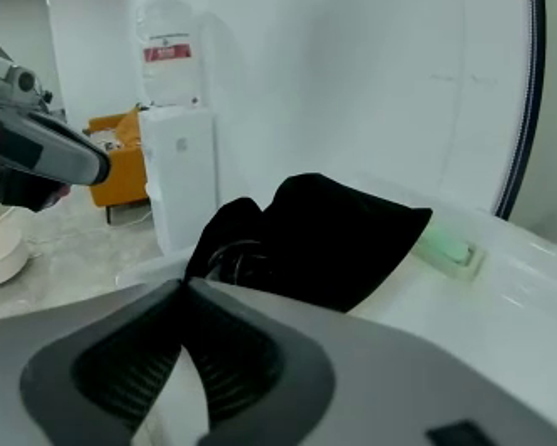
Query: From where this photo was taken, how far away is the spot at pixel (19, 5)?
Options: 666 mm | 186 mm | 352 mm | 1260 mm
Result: 1260 mm
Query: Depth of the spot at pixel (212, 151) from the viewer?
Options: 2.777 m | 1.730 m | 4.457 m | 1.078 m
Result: 1.078 m
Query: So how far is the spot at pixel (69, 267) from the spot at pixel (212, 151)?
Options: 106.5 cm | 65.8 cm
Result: 106.5 cm
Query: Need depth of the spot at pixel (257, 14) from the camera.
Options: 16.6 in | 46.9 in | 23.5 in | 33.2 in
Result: 23.5 in
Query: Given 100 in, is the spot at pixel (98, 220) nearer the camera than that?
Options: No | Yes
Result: Yes
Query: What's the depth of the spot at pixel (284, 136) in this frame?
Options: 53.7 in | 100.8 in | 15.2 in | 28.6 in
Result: 28.6 in
